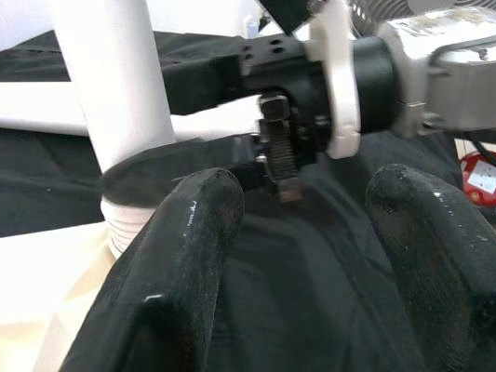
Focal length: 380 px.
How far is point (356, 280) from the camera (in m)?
0.21
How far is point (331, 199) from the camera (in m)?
0.26
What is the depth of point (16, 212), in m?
0.26
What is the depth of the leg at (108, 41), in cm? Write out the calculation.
Physical span ≈ 3.8 cm
Edges: (63, 56), (151, 28)
Apparent span = √((151 − 63)² + (56 − 28)²) = 92 px
Distance = focal length × physical span ÷ apparent span = 380 × 3.8 ÷ 92 = 15.7 cm
